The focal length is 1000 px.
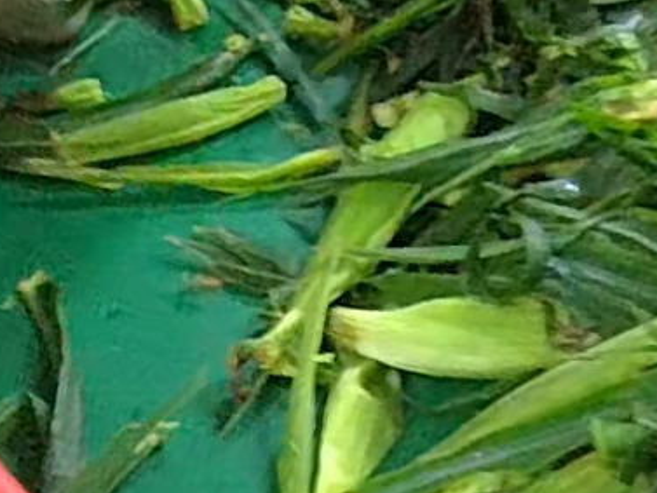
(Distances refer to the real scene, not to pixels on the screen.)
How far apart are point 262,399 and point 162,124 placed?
0.857 ft

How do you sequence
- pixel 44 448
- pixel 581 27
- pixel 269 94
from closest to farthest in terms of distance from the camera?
pixel 44 448
pixel 581 27
pixel 269 94

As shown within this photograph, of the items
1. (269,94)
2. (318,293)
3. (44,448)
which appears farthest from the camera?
(269,94)

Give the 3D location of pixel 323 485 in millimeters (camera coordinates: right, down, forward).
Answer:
(-3, 144, 601)

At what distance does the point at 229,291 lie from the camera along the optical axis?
0.703 meters

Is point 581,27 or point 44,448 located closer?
point 44,448

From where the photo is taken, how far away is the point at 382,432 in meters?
0.639

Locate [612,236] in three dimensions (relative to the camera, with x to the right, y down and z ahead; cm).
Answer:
(16.5, -0.6, 58.7)

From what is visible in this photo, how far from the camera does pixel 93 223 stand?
0.734 metres

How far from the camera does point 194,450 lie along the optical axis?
0.616 meters

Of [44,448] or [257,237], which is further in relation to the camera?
[257,237]

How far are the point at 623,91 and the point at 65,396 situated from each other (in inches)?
15.86

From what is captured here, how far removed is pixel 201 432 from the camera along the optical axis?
2.044 ft

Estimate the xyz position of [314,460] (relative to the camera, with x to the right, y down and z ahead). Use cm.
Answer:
(-0.9, 13.1, 60.8)

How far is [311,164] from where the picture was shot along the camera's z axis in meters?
0.787

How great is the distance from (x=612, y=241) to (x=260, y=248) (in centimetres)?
25.8

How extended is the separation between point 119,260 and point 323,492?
232 mm

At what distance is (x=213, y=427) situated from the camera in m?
0.624

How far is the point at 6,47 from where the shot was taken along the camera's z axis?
0.835 meters

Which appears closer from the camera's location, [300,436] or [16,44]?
[300,436]

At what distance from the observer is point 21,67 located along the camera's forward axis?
824mm

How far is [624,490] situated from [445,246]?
0.244 m

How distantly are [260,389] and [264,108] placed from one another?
0.897 feet
